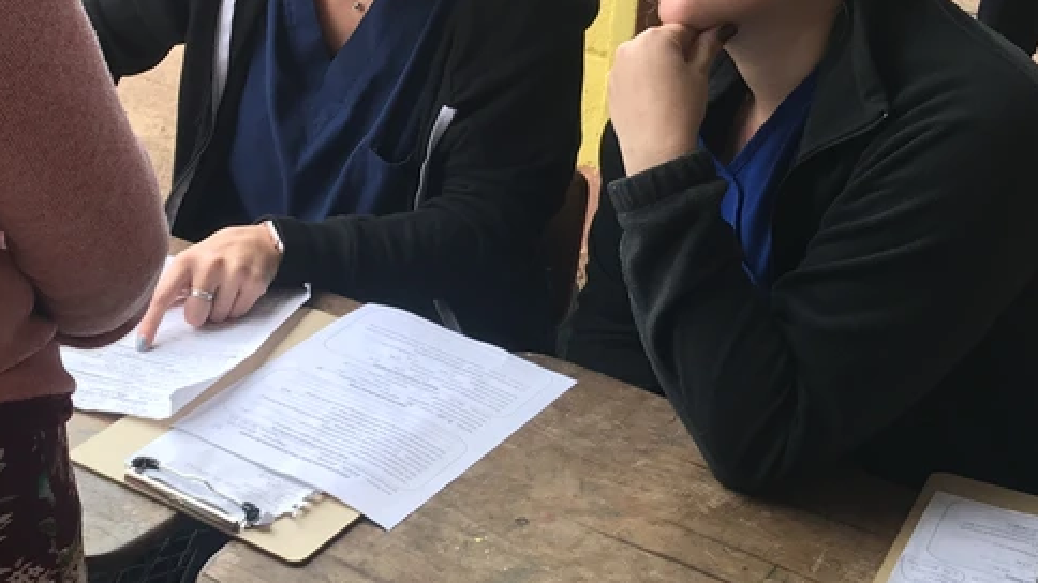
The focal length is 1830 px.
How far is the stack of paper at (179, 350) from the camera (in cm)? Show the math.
Opposite edges: (75, 381), (310, 296)
Actual span ≈ 22.8 cm
Apparent span = sqrt((310 - 75)^2 + (381 - 296)^2) = 250 px
Distance from the camera = focal length * actual span / apparent span = 1830 * 22.8 / 250 = 166.9 cm
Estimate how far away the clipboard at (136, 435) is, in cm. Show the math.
Opposite edges: (84, 483), (337, 317)
Actual span ≈ 24.1 cm
Apparent span = sqrt((337 - 84)^2 + (483 - 317)^2) = 303 px
Distance from the camera = focal length * actual span / apparent span = 1830 * 24.1 / 303 = 145.6 cm
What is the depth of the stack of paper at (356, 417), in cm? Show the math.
Opposite edges: (141, 454), (573, 382)
Actual span ≈ 38.2 cm
Apparent span = sqrt((573 - 141)^2 + (454 - 382)^2) = 438 px
Distance from the camera = focal length * actual span / apparent span = 1830 * 38.2 / 438 = 159.6 cm
